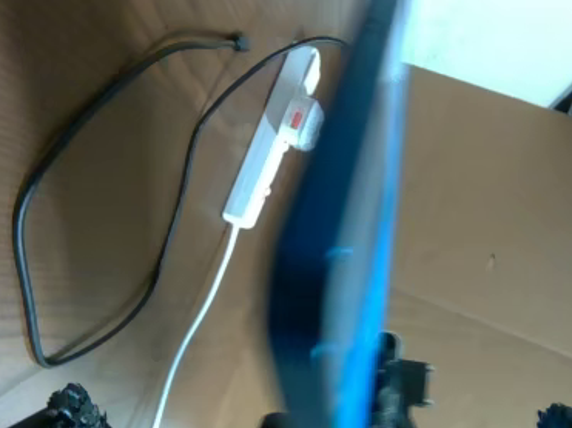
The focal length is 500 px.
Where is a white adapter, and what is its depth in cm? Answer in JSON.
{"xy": [290, 122], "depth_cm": 50.7}
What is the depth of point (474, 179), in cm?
91.0
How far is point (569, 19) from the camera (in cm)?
68.1
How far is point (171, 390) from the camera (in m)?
0.595
